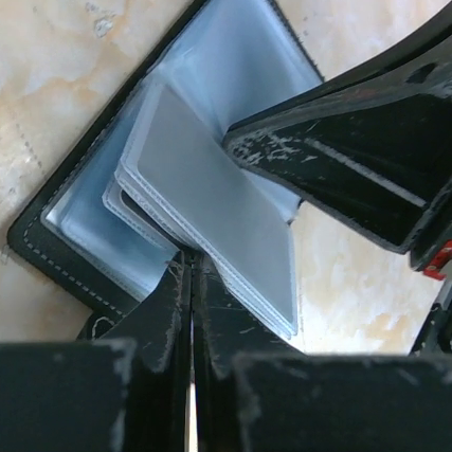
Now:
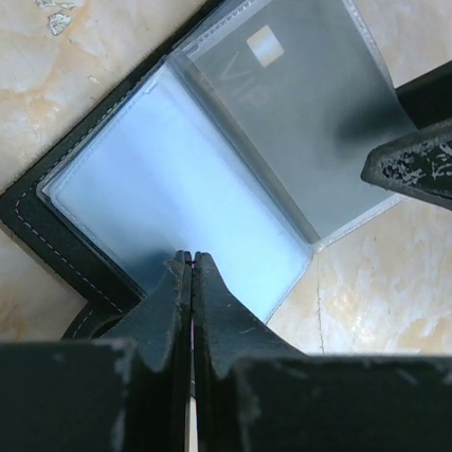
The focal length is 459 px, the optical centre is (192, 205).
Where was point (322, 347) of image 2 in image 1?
[302, 331]
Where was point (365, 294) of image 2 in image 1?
[339, 286]
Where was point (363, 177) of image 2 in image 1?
moved
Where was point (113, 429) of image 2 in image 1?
on the gripper
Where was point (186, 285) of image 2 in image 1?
on the gripper
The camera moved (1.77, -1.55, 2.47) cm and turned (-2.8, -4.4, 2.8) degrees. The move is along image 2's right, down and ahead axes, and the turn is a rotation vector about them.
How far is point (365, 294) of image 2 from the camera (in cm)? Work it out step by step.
Match in image 1: (339, 286)
Lens distortion: small
With the camera's turn undone = (339, 286) rotated by (2.8, 4.4, -2.8) degrees = (381, 257)
Disparity in y = 257 - 294 = -37 px
Pixels from centre = 257 - 205 = 52 px
Depth = (focal length * move down - pixels from centre * move ahead) / disparity = (459 * (-1.55) - 52 * 2.47) / (-37) = (-711.45 - 128.44) / (-37) = -839.89 / (-37) = 22.7 cm
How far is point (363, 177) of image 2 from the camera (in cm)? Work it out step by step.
Match in image 1: it moved, so can't triangulate
Estimated depth ~ 14.9 cm
